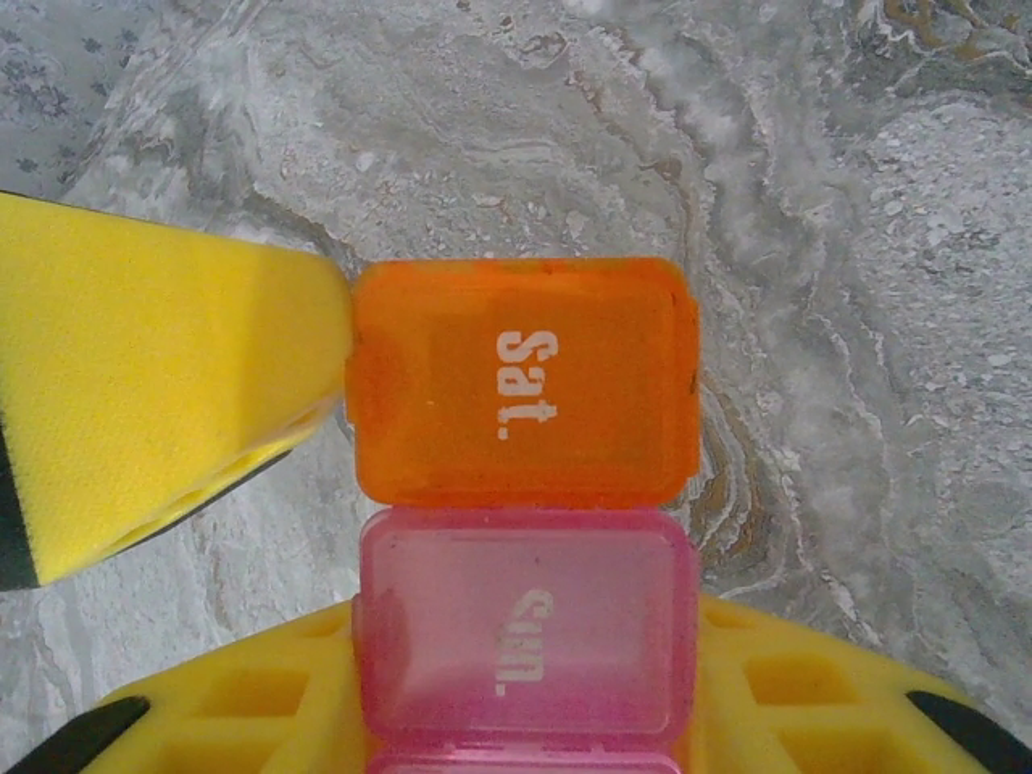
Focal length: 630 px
The lid located at x=513, y=382 is approximately 28 millimetres in width.
Along its longest axis, the lid located at x=513, y=382 measures 40 millimetres.
The lid located at x=513, y=382 has a depth from the camera of 72 millimetres.
